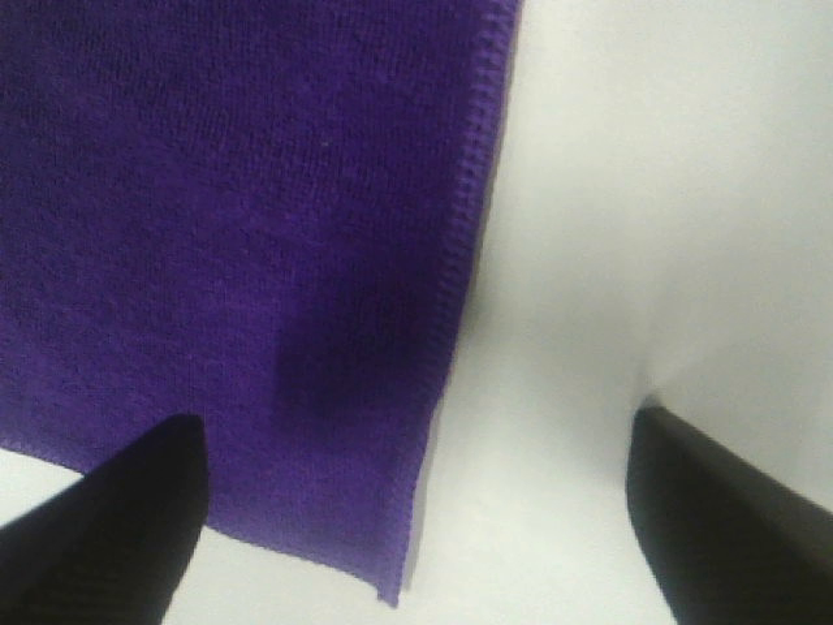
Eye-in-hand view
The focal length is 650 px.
### How far left/right must the TCP travel to sit in line with the cloth at [244, 182]? Use a full sentence.
With respect to the gripper tips, the lateral displacement of the cloth at [244, 182] is 3.3 centimeters left.

